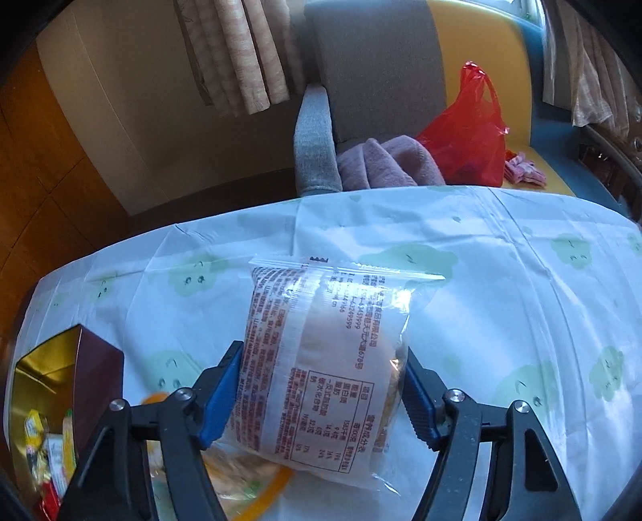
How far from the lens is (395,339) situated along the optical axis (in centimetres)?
8.8

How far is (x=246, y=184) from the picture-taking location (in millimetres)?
1154

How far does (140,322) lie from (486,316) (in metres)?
0.277

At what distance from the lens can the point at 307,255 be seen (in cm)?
18.4

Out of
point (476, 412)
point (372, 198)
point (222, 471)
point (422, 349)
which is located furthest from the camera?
point (372, 198)

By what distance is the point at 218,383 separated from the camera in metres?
0.077

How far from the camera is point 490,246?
159mm

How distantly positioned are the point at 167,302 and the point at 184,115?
44.38 inches

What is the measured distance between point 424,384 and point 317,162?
13.56 inches

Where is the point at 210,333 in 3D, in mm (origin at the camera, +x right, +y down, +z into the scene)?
(-78, 38, 162)

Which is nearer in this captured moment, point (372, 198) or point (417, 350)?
point (417, 350)

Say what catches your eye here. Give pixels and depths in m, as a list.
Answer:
- chair (376, 80): 0.534 m
- pink cloth (384, 164): 0.355 m
- red plastic bag (469, 132): 0.318 m

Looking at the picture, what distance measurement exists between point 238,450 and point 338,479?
0.172 ft

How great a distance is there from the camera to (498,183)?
369 millimetres

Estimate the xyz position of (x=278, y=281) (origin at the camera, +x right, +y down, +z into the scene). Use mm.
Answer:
(-18, 1, 107)

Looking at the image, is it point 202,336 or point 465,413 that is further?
point 202,336

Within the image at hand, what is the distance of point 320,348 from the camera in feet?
0.297

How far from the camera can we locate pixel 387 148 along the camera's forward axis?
0.382 metres
